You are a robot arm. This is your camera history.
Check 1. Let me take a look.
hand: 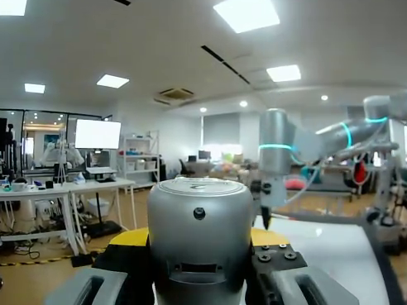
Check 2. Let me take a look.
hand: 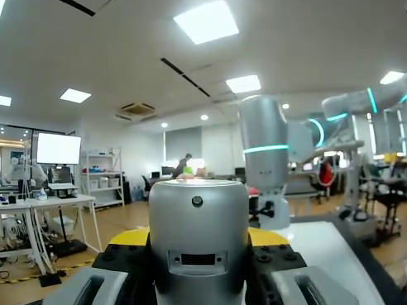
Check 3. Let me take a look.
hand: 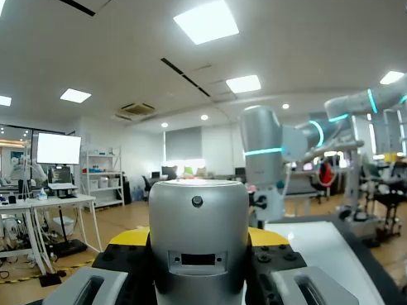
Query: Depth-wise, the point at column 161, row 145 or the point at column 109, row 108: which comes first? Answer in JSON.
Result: {"estimate": "point at column 109, row 108"}
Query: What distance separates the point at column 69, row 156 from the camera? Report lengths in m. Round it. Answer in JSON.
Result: {"estimate_m": 1.7}
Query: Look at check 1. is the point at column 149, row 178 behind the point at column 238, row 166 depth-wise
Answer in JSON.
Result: {"estimate": true}
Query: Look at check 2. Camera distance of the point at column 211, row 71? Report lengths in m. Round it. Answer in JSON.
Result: {"estimate_m": 2.8}
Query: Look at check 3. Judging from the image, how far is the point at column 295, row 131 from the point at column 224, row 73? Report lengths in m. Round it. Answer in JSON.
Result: {"estimate_m": 2.8}
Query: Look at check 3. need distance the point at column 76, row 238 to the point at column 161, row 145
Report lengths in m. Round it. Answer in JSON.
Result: {"estimate_m": 4.6}
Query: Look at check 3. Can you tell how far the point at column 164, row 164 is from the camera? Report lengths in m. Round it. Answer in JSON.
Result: {"estimate_m": 6.0}
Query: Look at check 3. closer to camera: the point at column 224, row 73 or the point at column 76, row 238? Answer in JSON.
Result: {"estimate": "point at column 76, row 238"}
